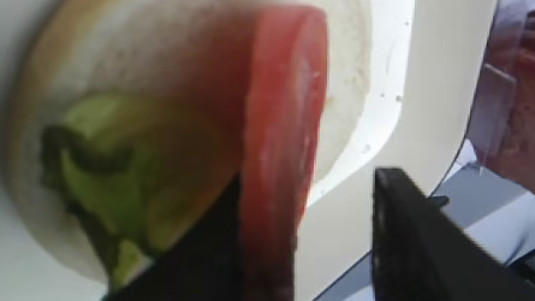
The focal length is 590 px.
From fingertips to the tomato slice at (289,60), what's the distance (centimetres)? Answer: 3.8 cm
